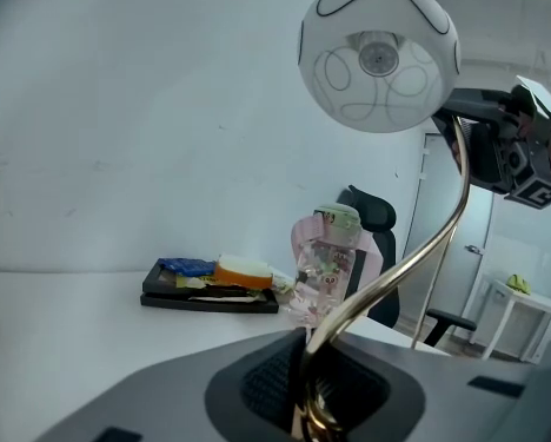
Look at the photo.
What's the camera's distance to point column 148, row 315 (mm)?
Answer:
201 mm
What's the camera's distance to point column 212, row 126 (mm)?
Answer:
364 mm
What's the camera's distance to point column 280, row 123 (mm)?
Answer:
468 mm
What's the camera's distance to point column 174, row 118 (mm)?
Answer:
314 mm
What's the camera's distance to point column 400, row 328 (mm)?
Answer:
1499 mm
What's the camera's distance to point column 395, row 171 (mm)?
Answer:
1154 mm
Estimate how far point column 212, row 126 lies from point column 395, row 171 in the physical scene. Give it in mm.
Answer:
1315 mm
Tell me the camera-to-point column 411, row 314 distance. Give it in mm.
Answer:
1678 mm
